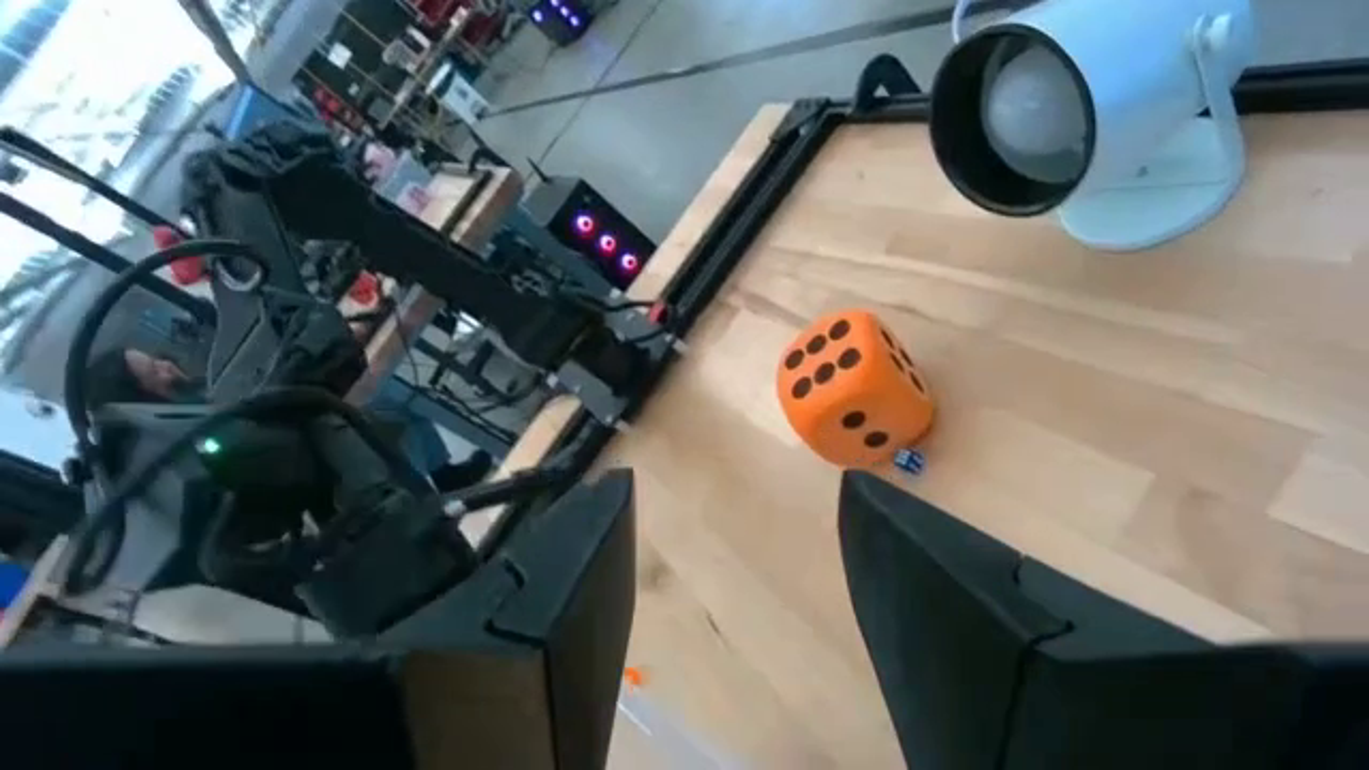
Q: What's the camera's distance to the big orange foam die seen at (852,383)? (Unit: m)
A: 0.446
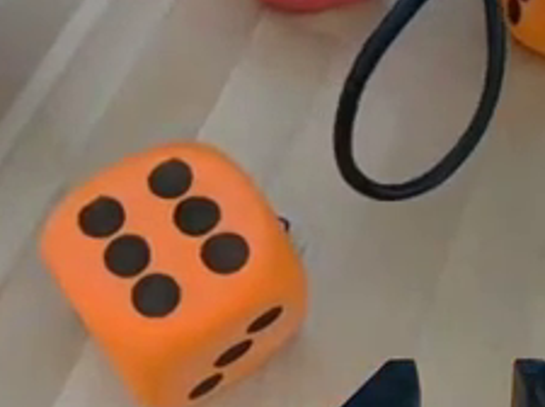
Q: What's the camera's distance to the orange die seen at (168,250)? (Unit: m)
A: 0.305
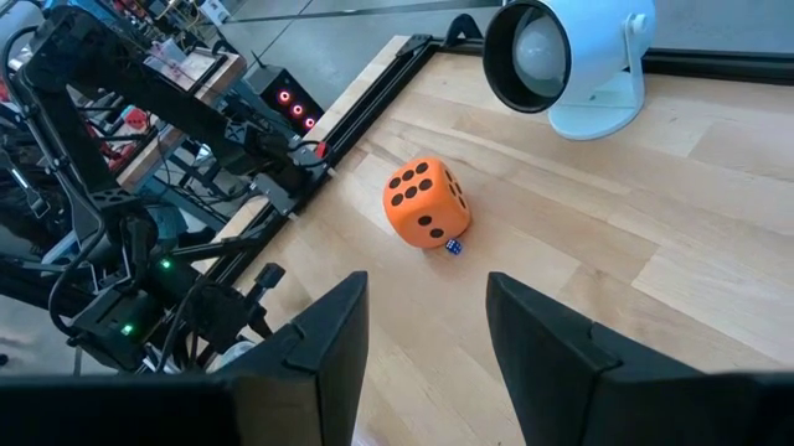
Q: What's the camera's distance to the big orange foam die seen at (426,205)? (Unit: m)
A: 0.449
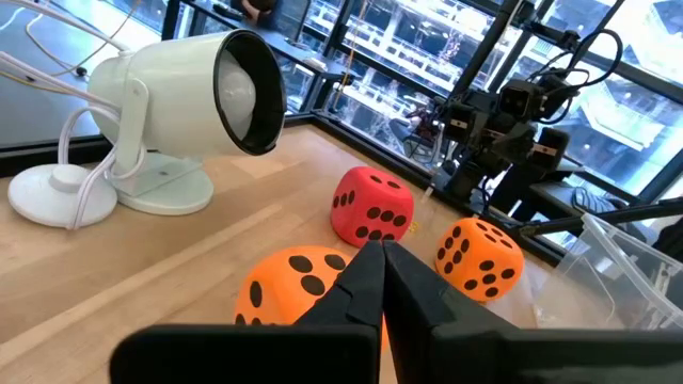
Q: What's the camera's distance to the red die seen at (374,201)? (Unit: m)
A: 0.433
